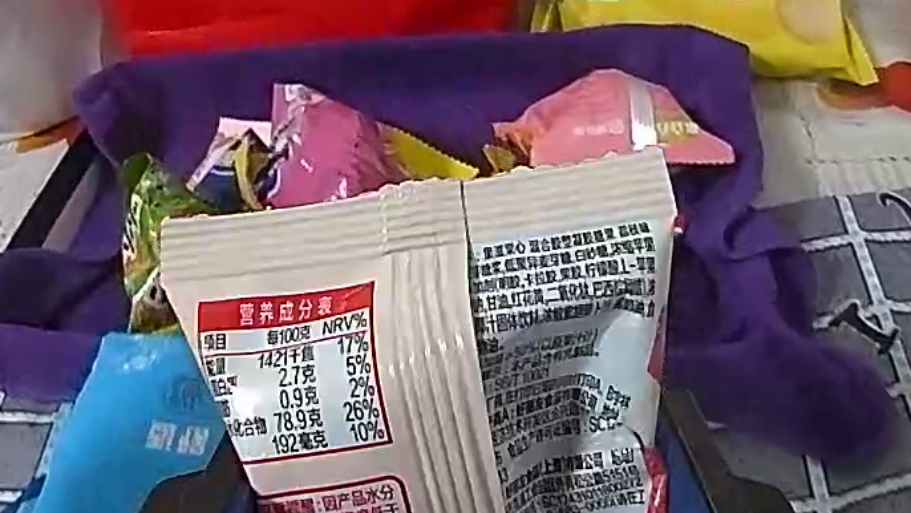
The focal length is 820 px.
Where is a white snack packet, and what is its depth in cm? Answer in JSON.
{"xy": [426, 364], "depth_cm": 9.3}
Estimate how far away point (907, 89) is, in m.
0.416
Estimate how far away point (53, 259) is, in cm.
35.2
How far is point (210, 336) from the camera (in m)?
0.099
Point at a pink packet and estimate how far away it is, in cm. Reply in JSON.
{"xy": [603, 113], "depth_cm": 33.1}
